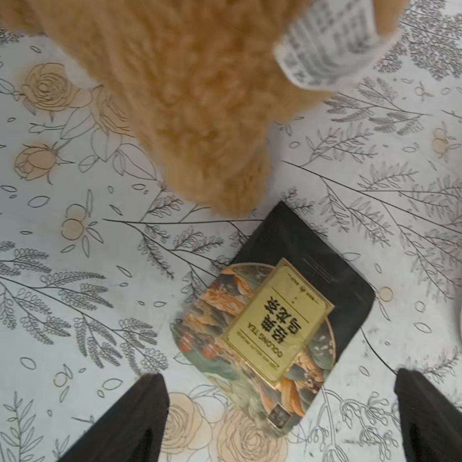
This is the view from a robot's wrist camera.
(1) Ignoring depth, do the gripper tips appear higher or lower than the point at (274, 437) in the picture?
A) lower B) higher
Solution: B) higher
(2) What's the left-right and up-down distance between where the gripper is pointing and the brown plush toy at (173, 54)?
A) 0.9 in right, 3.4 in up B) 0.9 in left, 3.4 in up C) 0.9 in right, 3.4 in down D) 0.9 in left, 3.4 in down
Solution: B) 0.9 in left, 3.4 in up
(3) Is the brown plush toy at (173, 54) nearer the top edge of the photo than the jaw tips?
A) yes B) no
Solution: A) yes
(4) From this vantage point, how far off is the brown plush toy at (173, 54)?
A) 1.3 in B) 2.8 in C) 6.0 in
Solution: B) 2.8 in
